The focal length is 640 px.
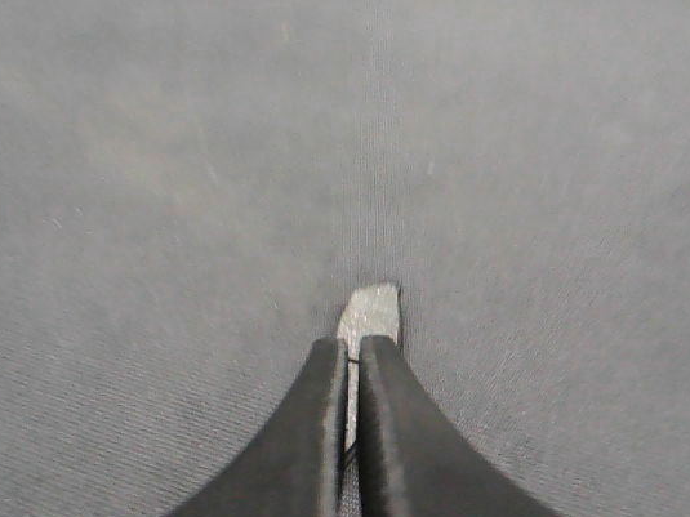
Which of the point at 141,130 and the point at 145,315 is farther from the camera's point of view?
the point at 141,130

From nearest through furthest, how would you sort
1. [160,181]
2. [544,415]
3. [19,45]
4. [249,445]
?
[249,445] → [544,415] → [160,181] → [19,45]

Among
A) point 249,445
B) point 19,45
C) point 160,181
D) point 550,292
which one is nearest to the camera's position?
point 249,445

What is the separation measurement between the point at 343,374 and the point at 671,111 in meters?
0.407

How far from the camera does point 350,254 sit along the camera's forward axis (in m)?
0.378

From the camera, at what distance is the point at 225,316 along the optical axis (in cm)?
36.0

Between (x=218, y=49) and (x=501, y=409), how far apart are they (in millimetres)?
343

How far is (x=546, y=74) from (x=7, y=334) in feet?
1.270

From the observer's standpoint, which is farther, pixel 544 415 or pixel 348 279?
pixel 348 279

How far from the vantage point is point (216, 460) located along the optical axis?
31.7 centimetres

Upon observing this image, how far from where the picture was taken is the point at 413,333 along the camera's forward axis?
1.139 ft

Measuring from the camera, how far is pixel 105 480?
12.44 inches

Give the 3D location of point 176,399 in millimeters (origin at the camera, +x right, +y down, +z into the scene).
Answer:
(-87, 72, 336)

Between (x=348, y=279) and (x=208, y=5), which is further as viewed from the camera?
(x=208, y=5)

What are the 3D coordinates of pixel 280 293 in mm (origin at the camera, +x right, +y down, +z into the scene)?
(-37, 20, 366)

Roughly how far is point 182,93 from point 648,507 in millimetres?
387

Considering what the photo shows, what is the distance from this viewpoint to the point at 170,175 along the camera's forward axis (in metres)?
0.422

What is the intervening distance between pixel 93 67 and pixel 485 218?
32.2 centimetres

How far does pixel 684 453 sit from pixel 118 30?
48.8cm

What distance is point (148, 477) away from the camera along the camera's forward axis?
1.034 ft

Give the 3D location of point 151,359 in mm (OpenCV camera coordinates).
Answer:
(-104, 54, 349)

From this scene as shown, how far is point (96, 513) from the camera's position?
0.308 m

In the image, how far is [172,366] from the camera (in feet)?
1.134
